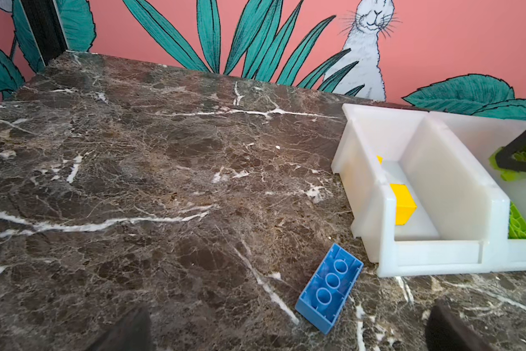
Query: Give me the fingertip distance to the yellow brick at (406,204).
Options: 49.2 centimetres | 24.9 centimetres
Result: 24.9 centimetres
Query: What is the lateral distance, with direction, from the gripper tips to the blue brick at (325,295)?
Options: left by 3.5 centimetres | right by 3.5 centimetres
Result: right by 3.5 centimetres
Query: How far does the arm still need to advance before the fingertips are even with the blue brick at (325,295)?
Options: 5.4 centimetres | 2.9 centimetres | 10.2 centimetres
Result: 10.2 centimetres
